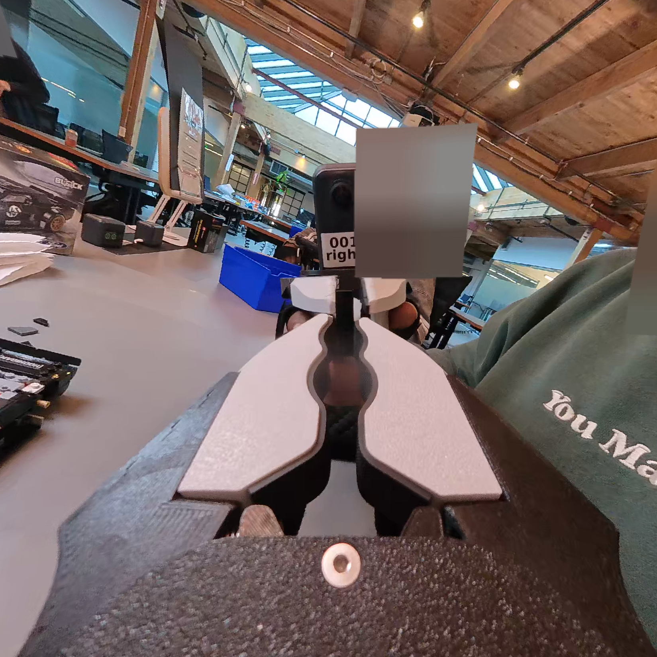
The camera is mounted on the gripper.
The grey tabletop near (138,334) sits 428 millimetres from the camera.
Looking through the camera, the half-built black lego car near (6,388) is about 234 millimetres away.
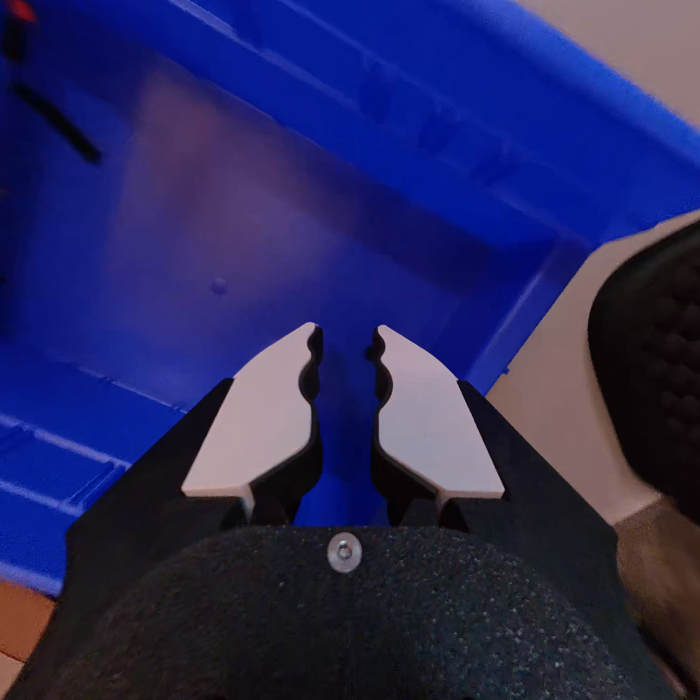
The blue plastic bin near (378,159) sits 133 millimetres from the camera.
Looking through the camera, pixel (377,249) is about 166 millimetres away.
